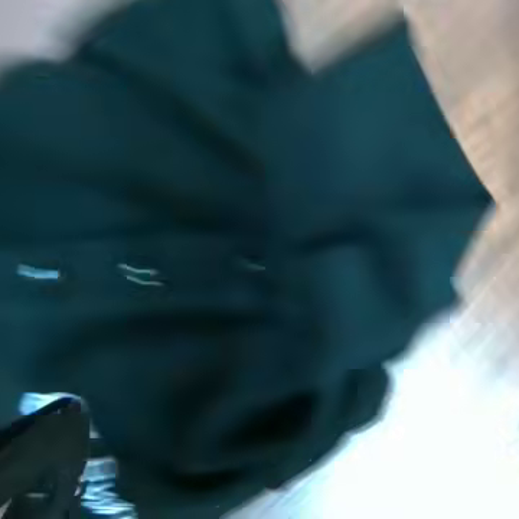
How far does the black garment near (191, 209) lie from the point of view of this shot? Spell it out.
nine inches

